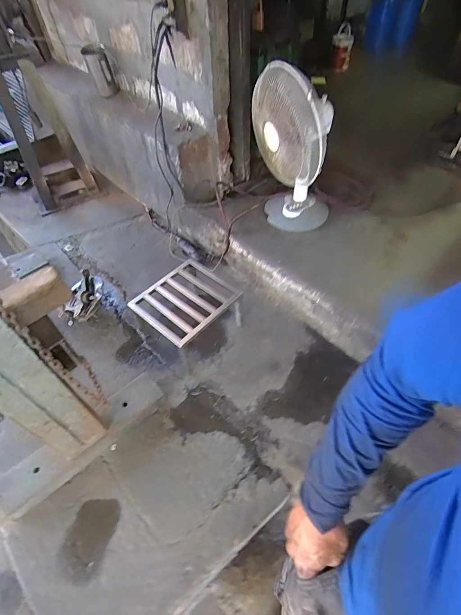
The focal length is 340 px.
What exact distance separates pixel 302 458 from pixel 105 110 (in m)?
1.885

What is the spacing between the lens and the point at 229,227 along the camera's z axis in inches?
59.83

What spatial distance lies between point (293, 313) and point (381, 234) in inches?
20.00

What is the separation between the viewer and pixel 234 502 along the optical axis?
104.2 cm

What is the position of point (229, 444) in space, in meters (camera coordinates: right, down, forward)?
(-0.004, 0.470, 1.151)

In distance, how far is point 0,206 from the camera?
7.346ft

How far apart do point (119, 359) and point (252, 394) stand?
1.880ft

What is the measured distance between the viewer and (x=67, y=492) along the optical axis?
3.537 ft

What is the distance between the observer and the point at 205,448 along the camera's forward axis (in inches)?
45.28

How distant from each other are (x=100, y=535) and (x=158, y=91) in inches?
67.26

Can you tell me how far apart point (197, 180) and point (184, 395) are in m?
1.067

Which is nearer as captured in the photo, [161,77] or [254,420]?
[254,420]

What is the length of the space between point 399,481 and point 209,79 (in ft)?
5.351

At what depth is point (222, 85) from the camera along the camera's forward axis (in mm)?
1391

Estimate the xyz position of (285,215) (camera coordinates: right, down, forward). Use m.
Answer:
(0.250, -0.418, 1.523)

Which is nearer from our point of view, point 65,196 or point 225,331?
point 225,331

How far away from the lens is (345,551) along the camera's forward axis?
1.516 ft

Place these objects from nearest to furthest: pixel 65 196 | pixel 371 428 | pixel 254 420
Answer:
pixel 371 428 → pixel 254 420 → pixel 65 196

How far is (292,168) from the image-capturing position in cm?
126.3

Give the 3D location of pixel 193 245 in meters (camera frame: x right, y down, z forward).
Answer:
(-0.197, -0.335, 1.806)

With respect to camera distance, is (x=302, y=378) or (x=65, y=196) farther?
(x=65, y=196)

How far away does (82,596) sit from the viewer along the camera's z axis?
3.017 ft

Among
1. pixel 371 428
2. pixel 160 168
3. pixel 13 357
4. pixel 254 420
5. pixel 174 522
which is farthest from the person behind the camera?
pixel 160 168
